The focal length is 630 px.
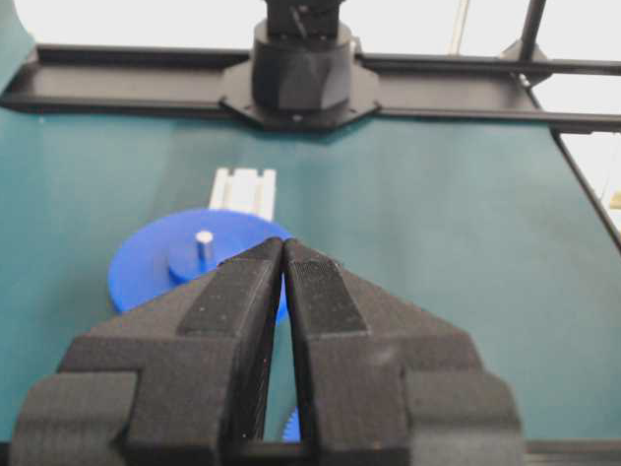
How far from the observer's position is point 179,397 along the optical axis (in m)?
0.077

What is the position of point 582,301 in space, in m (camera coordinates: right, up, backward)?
(0.203, -0.051, -0.470)

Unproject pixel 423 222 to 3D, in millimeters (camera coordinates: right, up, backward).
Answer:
(100, 10, -556)

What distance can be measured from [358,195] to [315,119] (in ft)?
0.436

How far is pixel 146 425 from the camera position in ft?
0.241

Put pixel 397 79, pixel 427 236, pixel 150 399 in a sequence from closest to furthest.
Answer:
pixel 150 399 → pixel 427 236 → pixel 397 79

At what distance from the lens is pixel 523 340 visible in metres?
0.436

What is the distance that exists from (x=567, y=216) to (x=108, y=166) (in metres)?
0.445

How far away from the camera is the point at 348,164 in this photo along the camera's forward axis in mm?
643

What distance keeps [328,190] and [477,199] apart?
141 mm

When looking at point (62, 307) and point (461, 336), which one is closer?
point (461, 336)

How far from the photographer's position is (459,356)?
8.6cm

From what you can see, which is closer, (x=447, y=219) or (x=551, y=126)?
(x=447, y=219)

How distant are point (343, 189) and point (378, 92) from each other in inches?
8.10

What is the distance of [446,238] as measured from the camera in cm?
53.4

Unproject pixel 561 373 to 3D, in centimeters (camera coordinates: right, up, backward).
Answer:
(16.3, -9.2, -41.0)

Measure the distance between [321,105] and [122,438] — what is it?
647 millimetres

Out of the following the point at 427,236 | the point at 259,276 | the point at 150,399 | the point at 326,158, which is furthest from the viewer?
the point at 326,158

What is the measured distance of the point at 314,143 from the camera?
68.6cm

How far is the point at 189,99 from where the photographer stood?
0.728 m

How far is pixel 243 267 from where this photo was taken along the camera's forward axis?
13.2 cm

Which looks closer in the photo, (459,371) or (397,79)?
(459,371)

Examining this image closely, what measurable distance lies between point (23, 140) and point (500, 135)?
531 mm
